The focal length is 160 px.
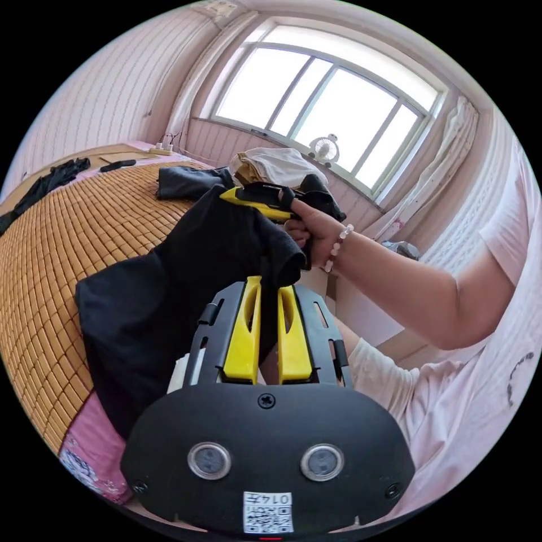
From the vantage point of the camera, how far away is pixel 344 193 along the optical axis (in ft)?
4.304

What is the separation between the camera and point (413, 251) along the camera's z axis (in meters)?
0.851

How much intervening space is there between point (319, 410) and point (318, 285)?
1.595 meters

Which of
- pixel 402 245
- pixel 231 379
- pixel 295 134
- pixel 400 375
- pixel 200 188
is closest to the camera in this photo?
pixel 231 379

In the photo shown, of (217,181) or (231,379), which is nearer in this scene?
(231,379)

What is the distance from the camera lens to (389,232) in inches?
44.82

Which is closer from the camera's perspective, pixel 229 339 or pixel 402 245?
pixel 229 339

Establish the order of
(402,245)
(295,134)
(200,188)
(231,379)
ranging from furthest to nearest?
(295,134), (402,245), (200,188), (231,379)

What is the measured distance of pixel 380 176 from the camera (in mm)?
1251

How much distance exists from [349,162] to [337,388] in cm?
185.6

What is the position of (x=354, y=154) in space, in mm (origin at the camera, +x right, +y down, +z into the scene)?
(811, -1215, 1190)

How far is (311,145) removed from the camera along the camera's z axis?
1.144 meters

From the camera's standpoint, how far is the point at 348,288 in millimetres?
1444

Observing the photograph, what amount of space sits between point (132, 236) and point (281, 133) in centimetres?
177.3

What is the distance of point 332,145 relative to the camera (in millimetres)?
1108

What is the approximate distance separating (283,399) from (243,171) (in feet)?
2.202

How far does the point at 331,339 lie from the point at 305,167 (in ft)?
2.226

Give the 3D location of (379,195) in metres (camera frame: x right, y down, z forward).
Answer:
(1.088, -0.830, 1.296)

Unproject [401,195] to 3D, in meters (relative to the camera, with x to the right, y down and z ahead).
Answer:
(1.227, -0.777, 1.100)

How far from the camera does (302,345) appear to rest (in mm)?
72

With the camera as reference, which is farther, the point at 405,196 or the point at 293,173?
the point at 405,196

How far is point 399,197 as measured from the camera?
1121 mm

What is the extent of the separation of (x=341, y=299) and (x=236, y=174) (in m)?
1.349
